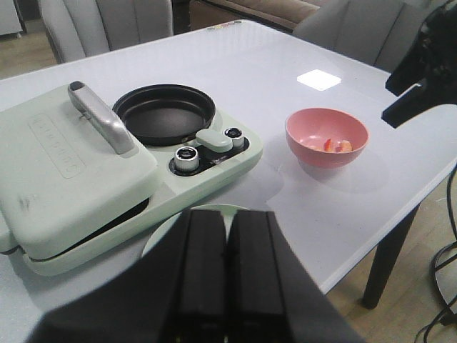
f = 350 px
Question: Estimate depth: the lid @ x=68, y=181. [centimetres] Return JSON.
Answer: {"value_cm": 39.6}

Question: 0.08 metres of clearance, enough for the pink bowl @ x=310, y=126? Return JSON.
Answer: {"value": false}

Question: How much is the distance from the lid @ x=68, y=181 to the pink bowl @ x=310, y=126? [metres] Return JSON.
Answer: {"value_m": 0.415}

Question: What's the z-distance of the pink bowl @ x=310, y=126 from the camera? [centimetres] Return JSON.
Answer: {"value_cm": 63.8}

